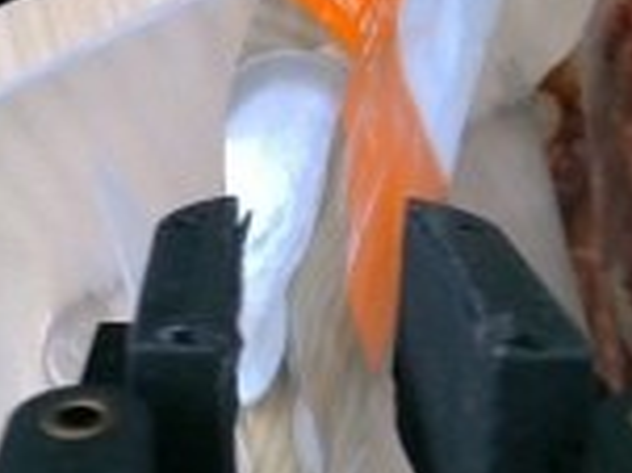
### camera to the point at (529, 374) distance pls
About 0.074 meters.

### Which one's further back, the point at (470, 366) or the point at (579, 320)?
The point at (579, 320) sits farther back.

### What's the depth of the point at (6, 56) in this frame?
0.379 meters, roughly.

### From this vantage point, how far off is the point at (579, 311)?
Maybe 0.266 meters.

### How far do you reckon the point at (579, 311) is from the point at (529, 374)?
Estimated: 0.200 meters.

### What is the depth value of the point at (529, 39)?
The depth is 0.296 meters.

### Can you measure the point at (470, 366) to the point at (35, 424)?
Best guess: 0.036 meters.

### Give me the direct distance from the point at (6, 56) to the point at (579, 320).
Looks like 0.257 meters.

